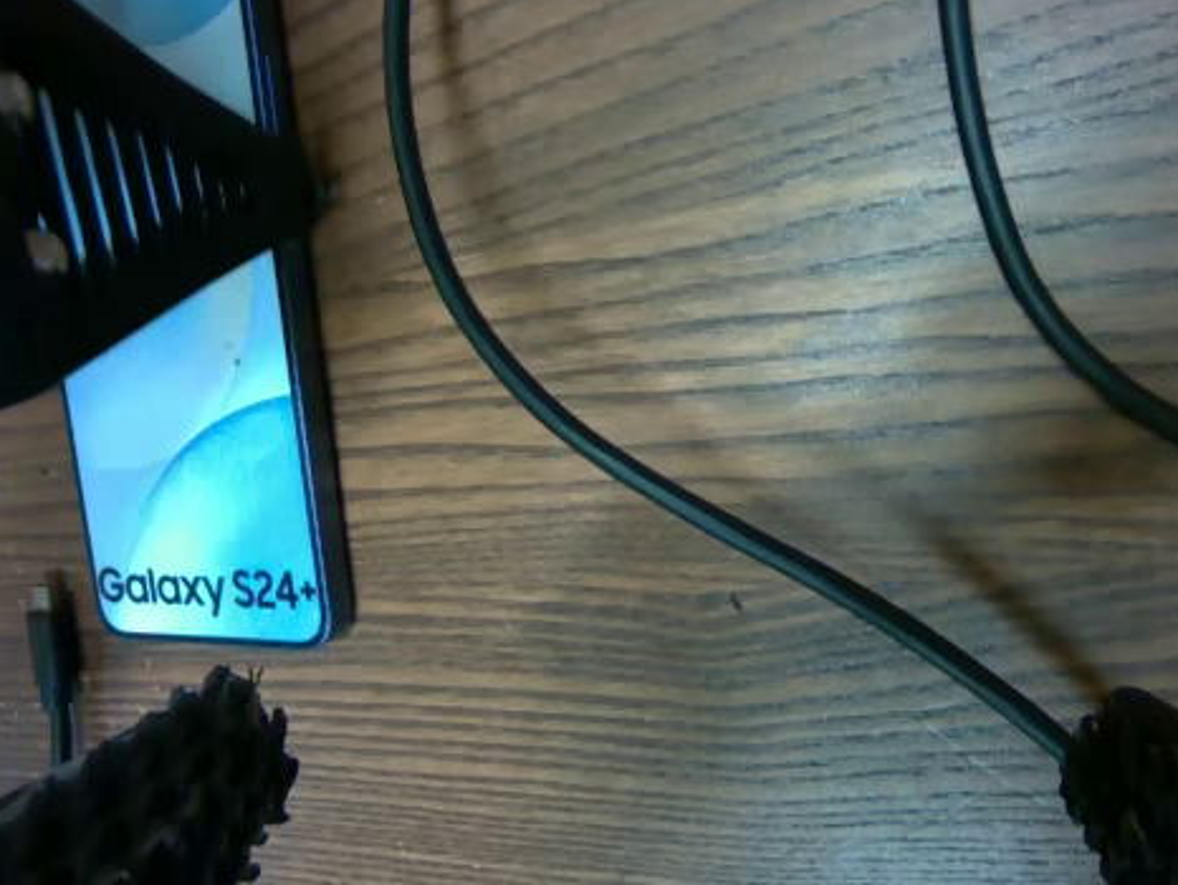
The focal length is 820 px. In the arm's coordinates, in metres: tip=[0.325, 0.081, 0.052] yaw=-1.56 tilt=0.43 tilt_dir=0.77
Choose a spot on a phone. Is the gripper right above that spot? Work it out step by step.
Phone: pixel (195, 405)
Where the gripper would land: (796, 576)
Gap right in the picture ≈ -0.138 m
Gap up in the picture ≈ 0.027 m
Picture right, in the arm's axes = (cos(yaw), sin(yaw)) = (cos(-1.56), sin(-1.56)) = (0.011, -1.000)
Picture up, in the arm's axes = (-sin(yaw), cos(yaw)) = (1.000, 0.011)
Move = gap right × picture right + gap up × picture up = -0.138 × (0.011, -1.000) + 0.027 × (1.000, 0.011) = (0.025, 0.138) m
New position = tip + move = (0.325, 0.081) + (0.025, 0.138) = (0.350, 0.219) m
Length of the move = √(0.025² + 0.138²) = 0.140 m
Lined up (within 0.02 m)? 0.140 ≥ 0.02, so no
